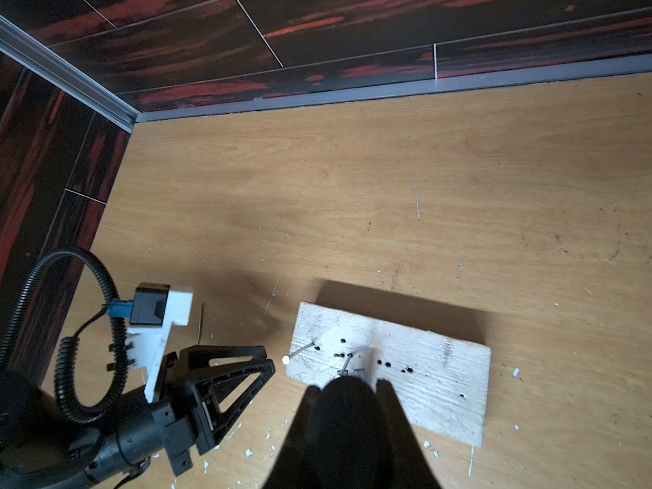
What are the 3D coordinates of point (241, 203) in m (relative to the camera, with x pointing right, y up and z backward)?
(-0.135, 0.063, -0.451)

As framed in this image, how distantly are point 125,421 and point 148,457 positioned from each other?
3.9 centimetres

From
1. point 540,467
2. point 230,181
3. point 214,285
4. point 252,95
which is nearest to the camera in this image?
point 540,467

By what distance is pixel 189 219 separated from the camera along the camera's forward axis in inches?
19.23

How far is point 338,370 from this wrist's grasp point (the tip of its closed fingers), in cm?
20.7

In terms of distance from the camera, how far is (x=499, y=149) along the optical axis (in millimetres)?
314

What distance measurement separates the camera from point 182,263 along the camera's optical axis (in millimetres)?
469

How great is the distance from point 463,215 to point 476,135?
0.326 ft

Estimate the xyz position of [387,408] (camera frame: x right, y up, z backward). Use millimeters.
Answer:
(18, -45, -79)

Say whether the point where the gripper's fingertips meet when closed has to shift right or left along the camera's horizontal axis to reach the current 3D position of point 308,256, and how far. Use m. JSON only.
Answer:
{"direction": "left", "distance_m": 0.029}

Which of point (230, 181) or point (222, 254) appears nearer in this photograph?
point (222, 254)

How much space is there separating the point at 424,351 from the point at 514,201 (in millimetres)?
185

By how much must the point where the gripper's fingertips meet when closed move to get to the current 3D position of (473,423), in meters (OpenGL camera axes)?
(0.123, -0.095, -0.137)

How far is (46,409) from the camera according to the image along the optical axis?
197 mm

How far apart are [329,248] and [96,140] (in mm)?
613

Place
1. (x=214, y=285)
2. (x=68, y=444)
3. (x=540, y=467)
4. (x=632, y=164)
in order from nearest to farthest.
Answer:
(x=68, y=444)
(x=540, y=467)
(x=632, y=164)
(x=214, y=285)

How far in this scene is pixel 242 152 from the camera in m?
0.479

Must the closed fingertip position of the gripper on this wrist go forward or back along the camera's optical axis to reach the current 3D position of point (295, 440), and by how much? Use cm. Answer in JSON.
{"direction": "back", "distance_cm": 2.4}

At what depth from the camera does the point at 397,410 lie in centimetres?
7.9

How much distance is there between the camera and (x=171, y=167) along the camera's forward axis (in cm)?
54.2

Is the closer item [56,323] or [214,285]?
[214,285]

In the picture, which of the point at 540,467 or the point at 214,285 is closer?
the point at 540,467

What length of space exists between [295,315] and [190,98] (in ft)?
1.561

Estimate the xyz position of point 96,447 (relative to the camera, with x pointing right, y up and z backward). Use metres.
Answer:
(-0.173, -0.143, -0.217)

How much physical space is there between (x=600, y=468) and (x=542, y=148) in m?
0.289

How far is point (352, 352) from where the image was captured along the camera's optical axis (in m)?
0.288

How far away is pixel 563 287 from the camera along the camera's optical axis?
0.855 feet
